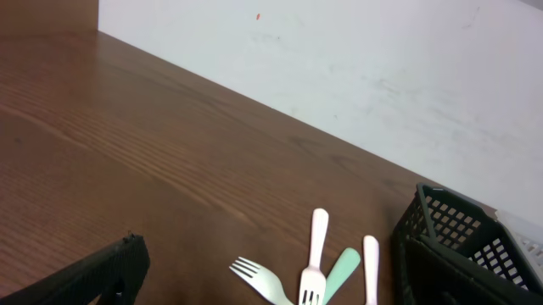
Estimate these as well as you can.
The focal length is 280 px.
Estimate the distance from the camera to the spot at pixel column 19, row 165. Answer in a sentence.
In camera coordinates, the spot at pixel column 19, row 165 has a depth of 0.281 m.
Find the distance between the spot at pixel column 458, row 285 and the camera. Answer in a sentence.
The spot at pixel column 458, row 285 sits 0.067 m from the camera.
For this image, determine the depth of the spot at pixel column 51, row 178. Answer in a sentence.
The photo places the spot at pixel column 51, row 178 at a depth of 0.283 m.
Find the distance between the spot at pixel column 87, row 108 and the camera. Answer in a sentence.
The distance between the camera and the spot at pixel column 87, row 108 comes out to 0.398 m.
depth from camera for the spot at pixel column 385, row 125
Answer in a sentence.
The depth of the spot at pixel column 385, row 125 is 0.576 m.
Would the spot at pixel column 422, row 126 be more than 0.3 m from the camera in this shot? (Y/N)
Y.
Work out how far the spot at pixel column 365, row 164 is from the camera's viewpoint. Answer in a sentence.
Seen from the camera, the spot at pixel column 365, row 164 lies at a depth of 0.570 m.
